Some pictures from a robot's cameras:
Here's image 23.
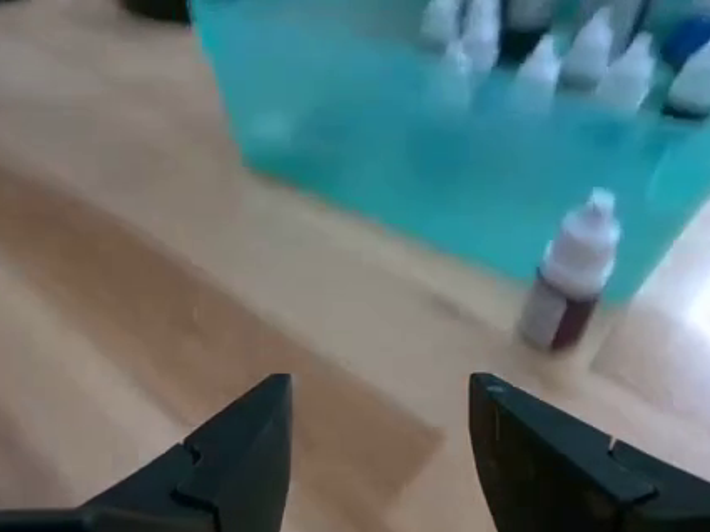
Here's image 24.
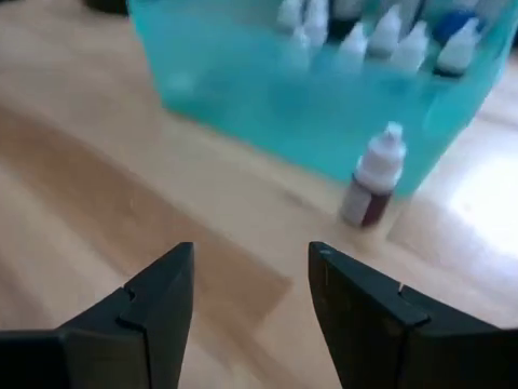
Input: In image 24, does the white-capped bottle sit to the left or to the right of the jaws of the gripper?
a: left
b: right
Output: b
